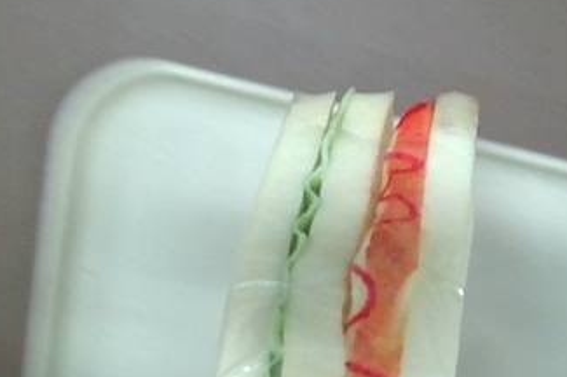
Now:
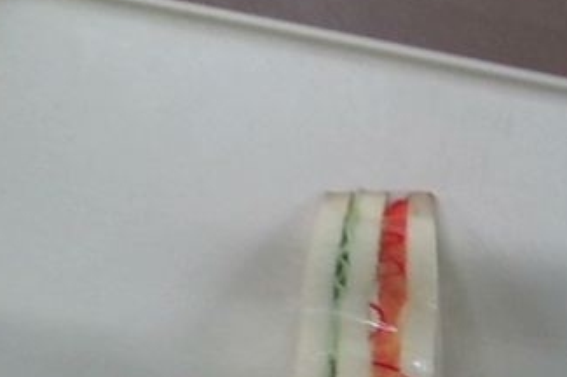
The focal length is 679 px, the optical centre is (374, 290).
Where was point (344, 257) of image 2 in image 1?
moved
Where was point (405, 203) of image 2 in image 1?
moved
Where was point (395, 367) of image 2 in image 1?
moved
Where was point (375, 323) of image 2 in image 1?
moved
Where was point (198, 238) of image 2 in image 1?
hidden
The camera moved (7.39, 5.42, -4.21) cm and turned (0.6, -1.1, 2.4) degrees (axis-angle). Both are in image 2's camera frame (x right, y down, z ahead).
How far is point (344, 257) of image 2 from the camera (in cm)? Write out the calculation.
Match in image 1: it moved, so can't triangulate
Depth ~ 25.7 cm
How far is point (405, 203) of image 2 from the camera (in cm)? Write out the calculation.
Match in image 1: it moved, so can't triangulate
Depth ~ 27.4 cm
